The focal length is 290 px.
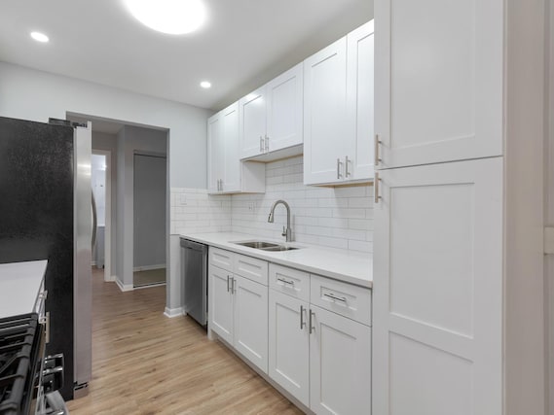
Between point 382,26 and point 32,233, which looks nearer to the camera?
point 382,26

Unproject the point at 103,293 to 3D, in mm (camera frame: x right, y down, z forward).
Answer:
(-2488, 1242, 4078)

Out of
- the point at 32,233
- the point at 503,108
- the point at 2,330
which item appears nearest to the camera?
the point at 2,330

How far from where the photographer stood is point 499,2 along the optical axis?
90 cm

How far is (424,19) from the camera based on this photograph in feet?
3.59

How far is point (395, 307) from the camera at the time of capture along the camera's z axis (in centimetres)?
118

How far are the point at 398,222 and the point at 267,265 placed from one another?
101cm

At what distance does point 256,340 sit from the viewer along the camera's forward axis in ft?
6.69

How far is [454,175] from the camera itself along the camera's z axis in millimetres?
1016

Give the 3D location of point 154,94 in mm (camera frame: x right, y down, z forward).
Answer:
(-1383, -1271, 3209)

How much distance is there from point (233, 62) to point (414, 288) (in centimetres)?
236

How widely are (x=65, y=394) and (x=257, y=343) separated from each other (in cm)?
125

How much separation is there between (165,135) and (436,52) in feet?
15.0

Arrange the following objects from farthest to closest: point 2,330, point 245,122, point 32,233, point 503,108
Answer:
point 245,122
point 32,233
point 503,108
point 2,330

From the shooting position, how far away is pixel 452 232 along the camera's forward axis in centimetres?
102

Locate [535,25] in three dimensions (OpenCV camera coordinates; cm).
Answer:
(91, -64, 102)

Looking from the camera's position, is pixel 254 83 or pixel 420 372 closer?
pixel 420 372

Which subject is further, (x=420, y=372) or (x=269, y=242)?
(x=269, y=242)

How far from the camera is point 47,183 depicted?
1779 millimetres

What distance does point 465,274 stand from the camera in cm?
98

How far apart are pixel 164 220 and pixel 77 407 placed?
3793 millimetres

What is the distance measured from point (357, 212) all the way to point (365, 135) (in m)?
0.62

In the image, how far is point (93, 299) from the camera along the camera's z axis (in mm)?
3828
